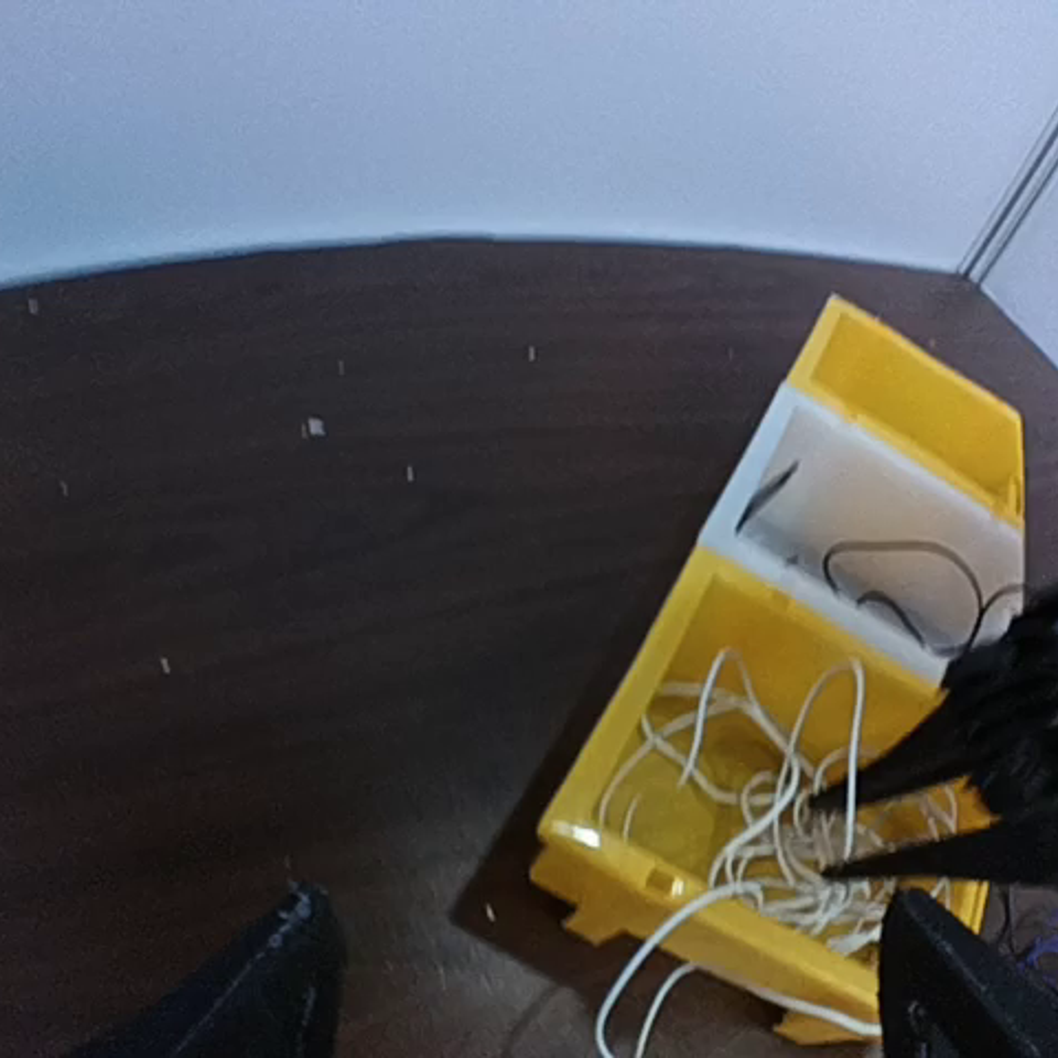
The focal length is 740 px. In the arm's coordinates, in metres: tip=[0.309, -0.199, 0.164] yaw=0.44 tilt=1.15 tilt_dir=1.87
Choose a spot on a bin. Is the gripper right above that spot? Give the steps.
Bin: at (913, 395)
Spot straight below the gripper: (466, 1010)
Offset right in the picture ~ 0.224 m
Offset up in the picture ~ 0.326 m
Picture right, in the arm's axes = (cos(yaw), sin(yaw)) = (cos(0.44), sin(0.44)) = (0.905, 0.426)
Picture up, in the arm's axes = (-sin(yaw), cos(yaw)) = (-0.426, 0.905)
Move = offset right * picture right + offset up * picture up = 0.224 * (0.905, 0.426) + 0.326 * (-0.426, 0.905) = (0.064, 0.390) m
New position = tip + move = (0.309, -0.199) + (0.064, 0.390) = (0.373, 0.191) m
Distance to move = sqrt(0.064**2 + 0.390**2) = 0.395 m
Lined up (within 0.02 m)? 0.395 >= 0.02, so no
